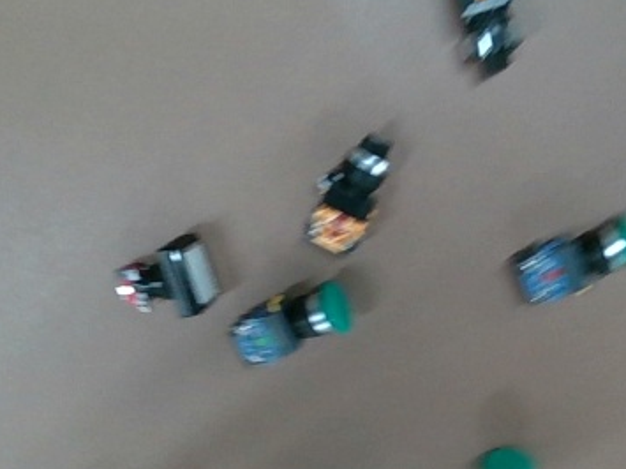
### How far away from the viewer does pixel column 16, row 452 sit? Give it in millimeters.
550mm.

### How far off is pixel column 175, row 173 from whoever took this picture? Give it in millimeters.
475mm.

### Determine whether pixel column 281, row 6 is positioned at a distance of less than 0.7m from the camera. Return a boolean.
True

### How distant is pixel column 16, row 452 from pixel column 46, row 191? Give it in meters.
0.217m.

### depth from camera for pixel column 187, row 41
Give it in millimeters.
451mm.

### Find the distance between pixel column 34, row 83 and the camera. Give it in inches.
18.5in.

